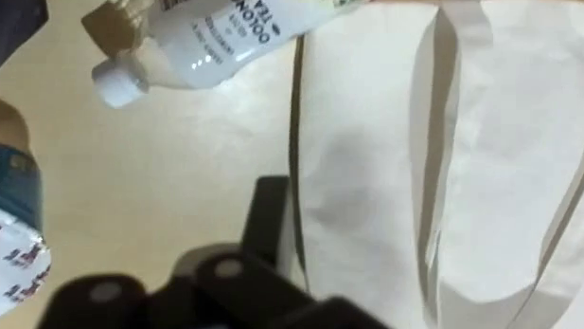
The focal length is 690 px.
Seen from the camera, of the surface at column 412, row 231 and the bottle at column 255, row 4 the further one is the surface at column 412, row 231.
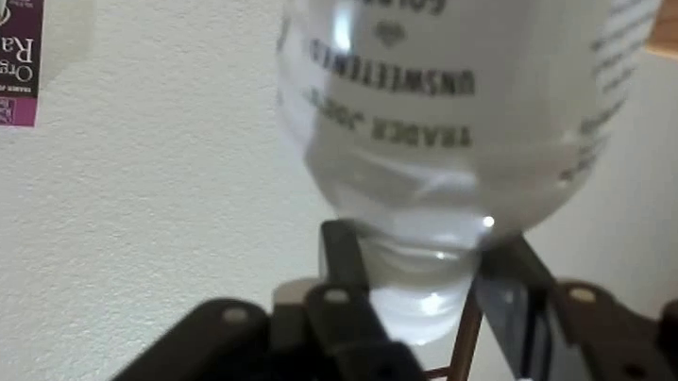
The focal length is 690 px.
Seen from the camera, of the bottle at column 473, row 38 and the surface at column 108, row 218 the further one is the surface at column 108, row 218.
